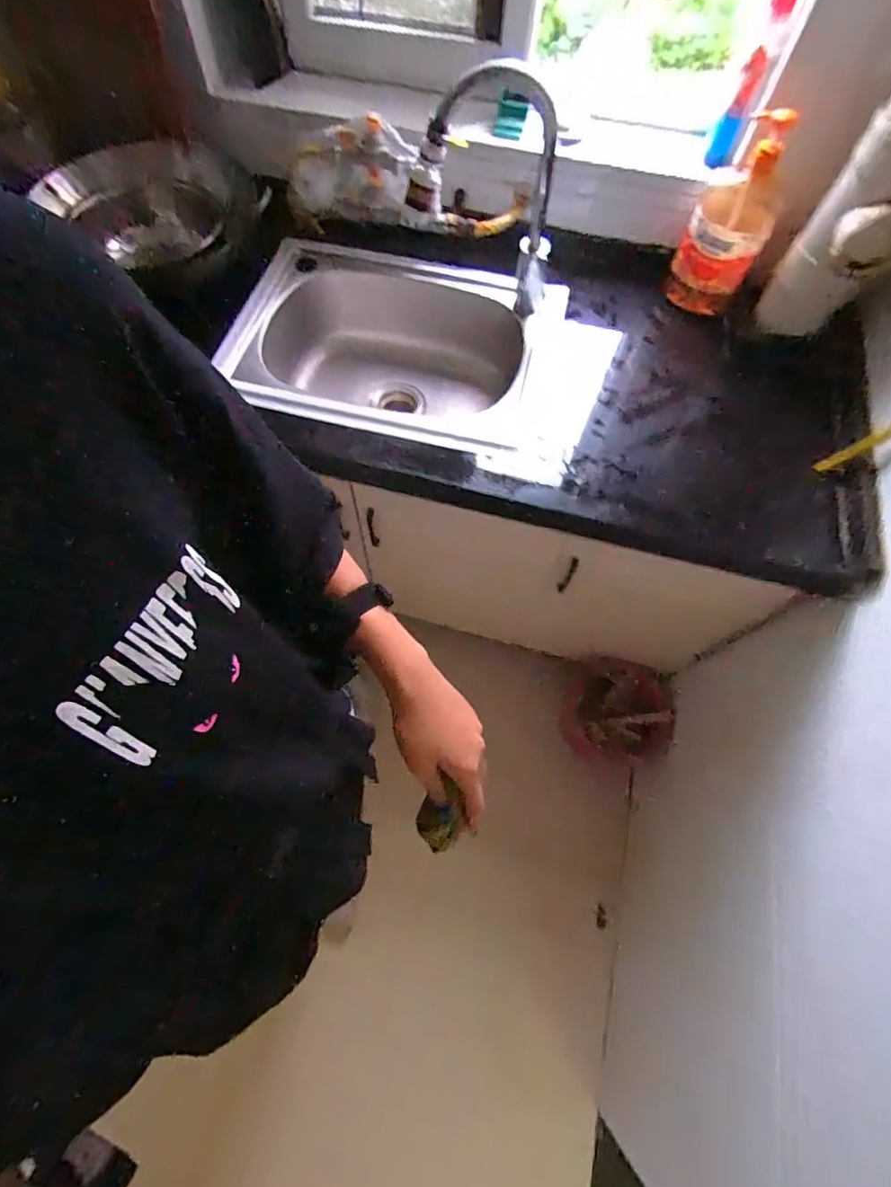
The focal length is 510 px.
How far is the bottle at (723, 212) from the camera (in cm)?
79.7
